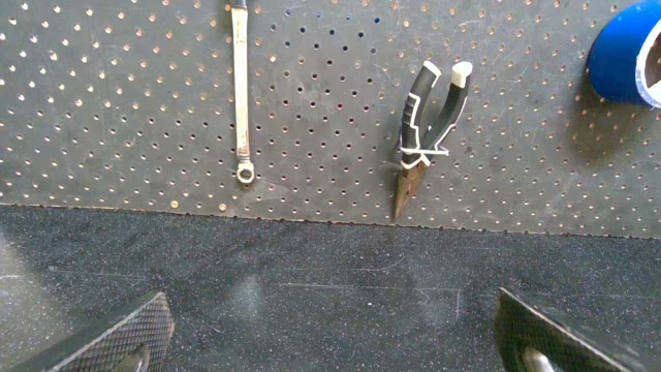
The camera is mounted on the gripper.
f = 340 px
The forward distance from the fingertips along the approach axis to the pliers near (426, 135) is 24.4 cm.
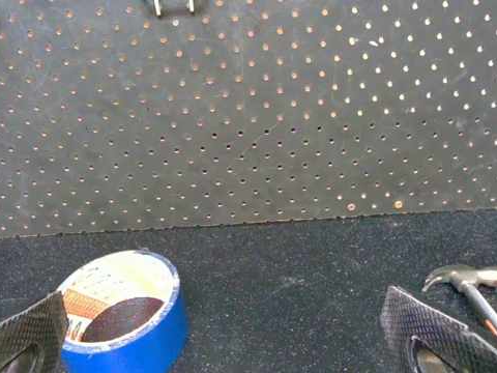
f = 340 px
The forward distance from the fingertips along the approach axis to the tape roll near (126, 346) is 6.0 cm.
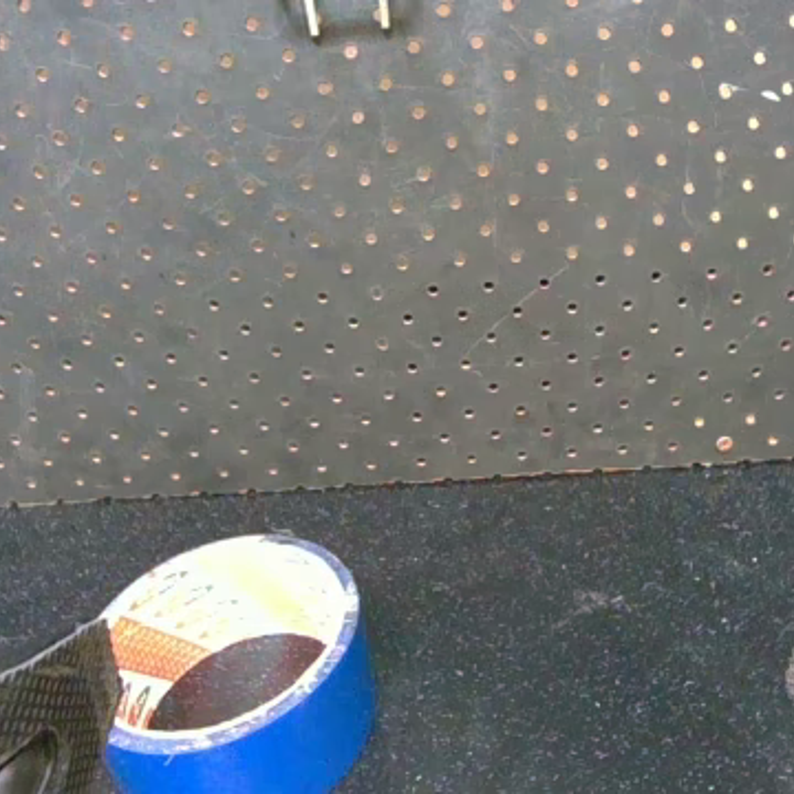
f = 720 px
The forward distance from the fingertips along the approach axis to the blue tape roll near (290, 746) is 6.6 cm.
